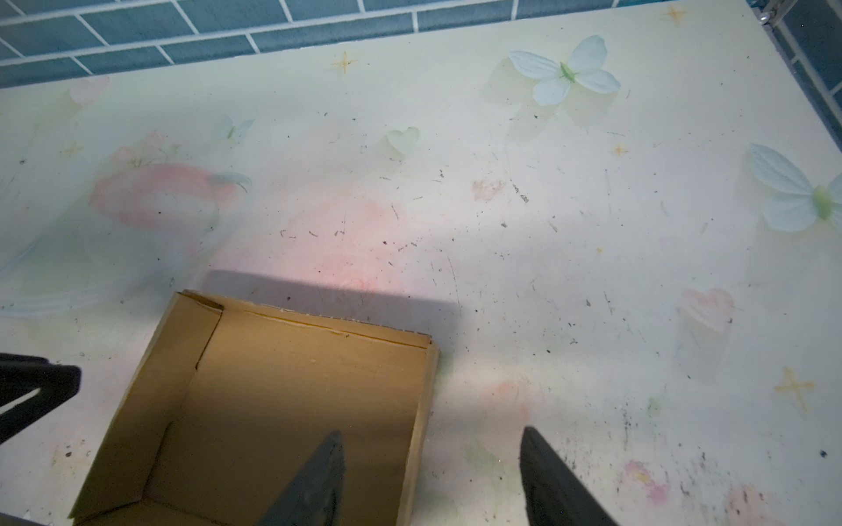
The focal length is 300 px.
If I wanted my jaws lined up with the box located at (282, 400), how far would I slide sideways?
11.3cm left

How deep is the box located at (282, 400) relative to the fingertips, in the gripper's pointing direction?
10.5cm

